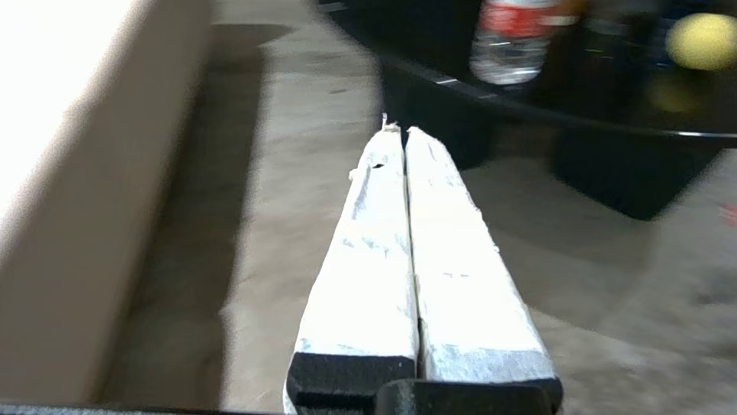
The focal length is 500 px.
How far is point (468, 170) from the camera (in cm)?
110.0
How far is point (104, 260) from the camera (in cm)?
60.0
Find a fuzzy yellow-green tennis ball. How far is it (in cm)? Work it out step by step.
Location: (709, 35)
Edge pixels: (705, 70), (709, 14)
Span in pixels = √((709 − 705)² + (70 − 14)²) = 56 px
Real span ≈ 6.6 cm
Distance from the camera = focal length × real span / span in pixels = 500 × 6.6 / 56 = 58.9 cm
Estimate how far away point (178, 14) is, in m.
0.925
